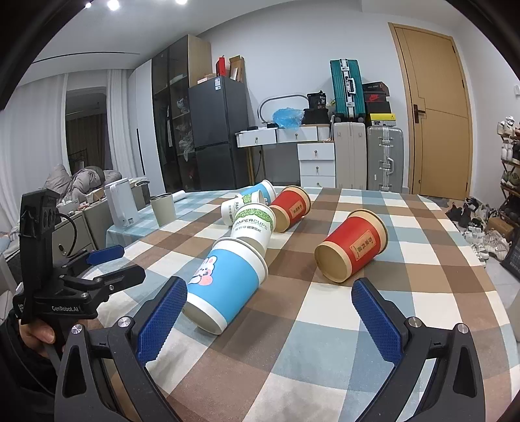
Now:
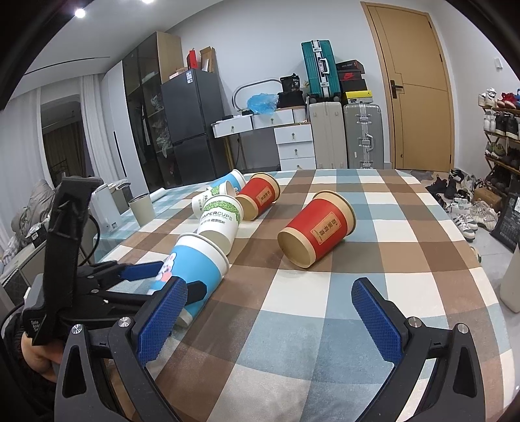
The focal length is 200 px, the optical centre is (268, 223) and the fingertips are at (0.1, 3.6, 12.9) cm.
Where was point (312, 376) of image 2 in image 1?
[348, 386]
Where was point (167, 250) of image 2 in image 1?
[193, 252]
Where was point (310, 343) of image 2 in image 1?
[346, 355]
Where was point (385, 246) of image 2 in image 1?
[412, 267]
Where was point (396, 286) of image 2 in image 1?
[422, 305]
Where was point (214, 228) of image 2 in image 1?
[250, 235]
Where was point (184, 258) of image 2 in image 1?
[225, 263]
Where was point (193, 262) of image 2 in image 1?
[234, 268]
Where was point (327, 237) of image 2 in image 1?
[363, 253]
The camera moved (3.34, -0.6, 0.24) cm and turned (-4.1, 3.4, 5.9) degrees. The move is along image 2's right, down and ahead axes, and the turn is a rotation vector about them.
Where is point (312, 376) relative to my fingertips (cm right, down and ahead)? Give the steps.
Match in image 1: (348, 386)
Lens distortion: too large to triangulate
Depth: about 11.5 cm
Right of the camera: about 3.3 cm
Down from the camera: about 11.6 cm
Offset = (right, down, depth) - fingertips = (3.3, 11.6, 11.5) - (0.1, 3.6, 12.9) = (3.2, 8.0, -1.4) cm
Would closing now pinch that exact spot? no
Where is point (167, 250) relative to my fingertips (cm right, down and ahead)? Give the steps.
Match in image 1: (193, 252)
Lens distortion: too large to triangulate
Depth: about 32.6 cm
Right of the camera: about -18.3 cm
Down from the camera: about 4.9 cm
Offset = (right, down, depth) - fingertips = (-18.3, 4.9, 32.6) - (0.1, 3.6, 12.9) = (-18.4, 1.3, 19.7) cm
Would closing now pinch that exact spot? no
